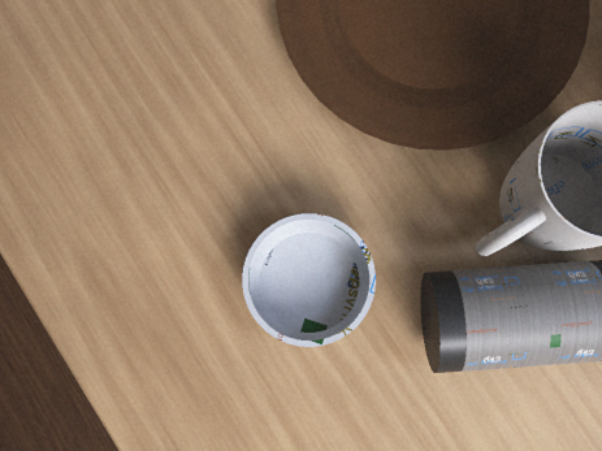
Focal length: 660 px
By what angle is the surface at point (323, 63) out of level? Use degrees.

9°

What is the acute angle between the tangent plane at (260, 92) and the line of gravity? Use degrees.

90°

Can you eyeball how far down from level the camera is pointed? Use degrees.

81°

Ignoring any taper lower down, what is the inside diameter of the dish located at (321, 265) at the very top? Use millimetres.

76 millimeters

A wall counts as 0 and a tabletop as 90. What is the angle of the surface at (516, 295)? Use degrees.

67°

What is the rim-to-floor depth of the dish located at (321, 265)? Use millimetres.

25 millimeters

